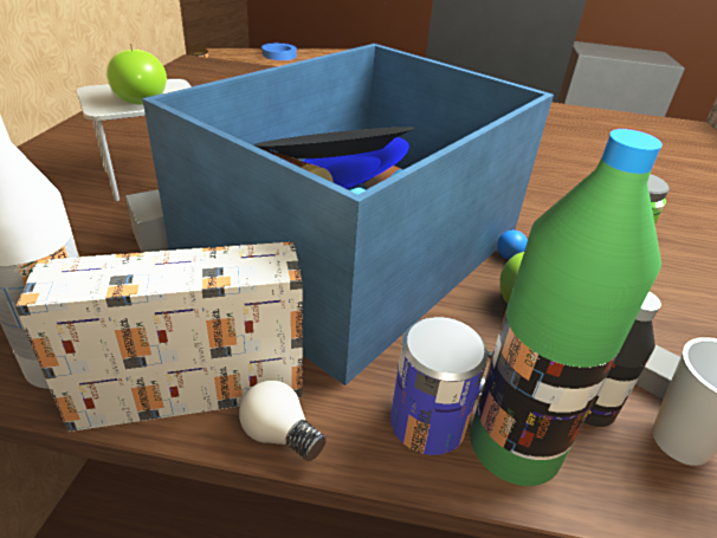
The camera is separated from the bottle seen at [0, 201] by 40.4 cm.
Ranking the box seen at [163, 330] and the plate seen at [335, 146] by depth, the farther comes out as the plate.
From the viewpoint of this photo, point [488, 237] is 70.1 cm away.
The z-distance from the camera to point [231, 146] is 48.6 cm.
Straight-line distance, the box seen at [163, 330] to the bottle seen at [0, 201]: 15.6 cm.
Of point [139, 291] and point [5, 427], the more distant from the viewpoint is point [5, 427].
